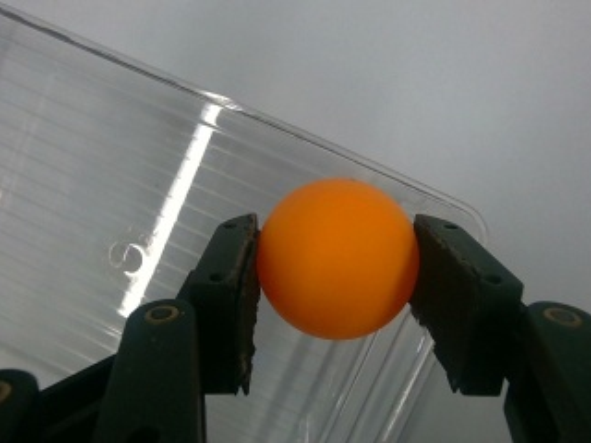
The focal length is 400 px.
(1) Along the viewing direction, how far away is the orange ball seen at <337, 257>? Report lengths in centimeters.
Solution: 7.6 centimeters
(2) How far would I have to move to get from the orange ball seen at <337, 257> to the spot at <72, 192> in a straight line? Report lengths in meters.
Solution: 0.182 meters
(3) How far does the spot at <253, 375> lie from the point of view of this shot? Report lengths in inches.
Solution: 8.0 inches
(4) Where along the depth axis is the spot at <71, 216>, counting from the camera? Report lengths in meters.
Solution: 0.209 meters
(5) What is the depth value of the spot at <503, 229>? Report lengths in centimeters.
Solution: 19.0 centimeters
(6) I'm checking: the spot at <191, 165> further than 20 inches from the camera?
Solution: no
